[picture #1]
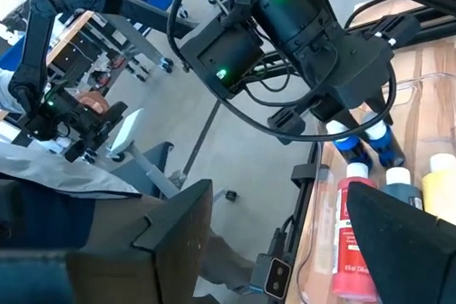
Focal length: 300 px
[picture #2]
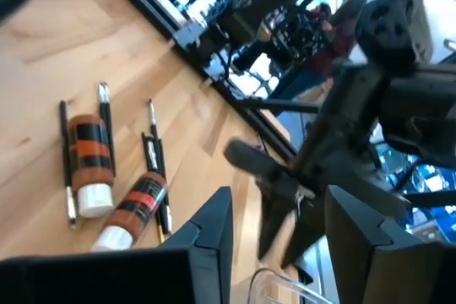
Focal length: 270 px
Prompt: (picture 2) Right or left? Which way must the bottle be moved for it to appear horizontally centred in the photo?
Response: right

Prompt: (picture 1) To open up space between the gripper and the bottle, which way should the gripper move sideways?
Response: left

